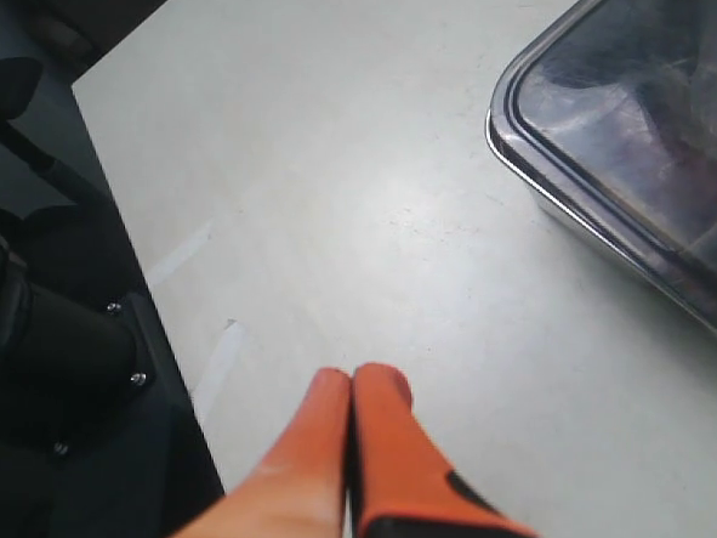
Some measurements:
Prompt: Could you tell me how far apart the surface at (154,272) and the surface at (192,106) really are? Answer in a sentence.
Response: The direct distance between the surface at (154,272) and the surface at (192,106) works out to 190 mm.

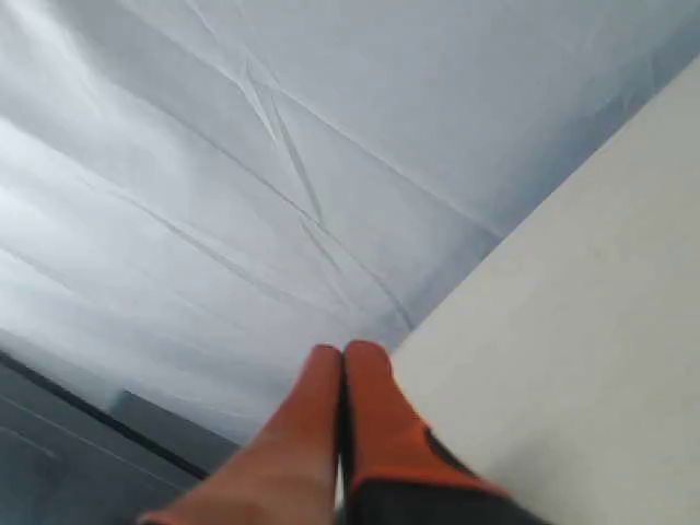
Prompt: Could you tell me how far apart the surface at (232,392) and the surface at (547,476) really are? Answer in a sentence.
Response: The direct distance between the surface at (232,392) and the surface at (547,476) works out to 720 mm.

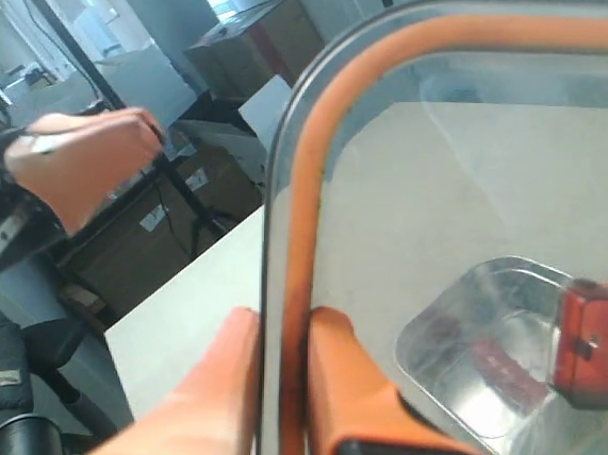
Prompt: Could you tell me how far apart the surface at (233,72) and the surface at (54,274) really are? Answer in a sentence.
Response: The direct distance between the surface at (233,72) and the surface at (54,274) works out to 997 mm.

